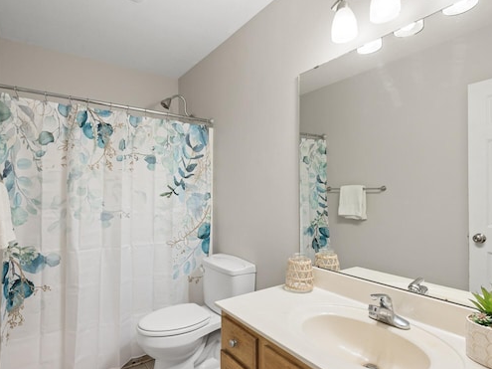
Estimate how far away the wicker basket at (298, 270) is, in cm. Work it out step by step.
Edge pixels: (298, 253), (298, 293)
True span ≈ 19.3 cm
Span in pixels = 293 - 253 = 40 px
Focal length ≈ 290 px
Distance from the camera = focal length * true span / span in pixels = 290 * 19.3 / 40 = 139.9 cm
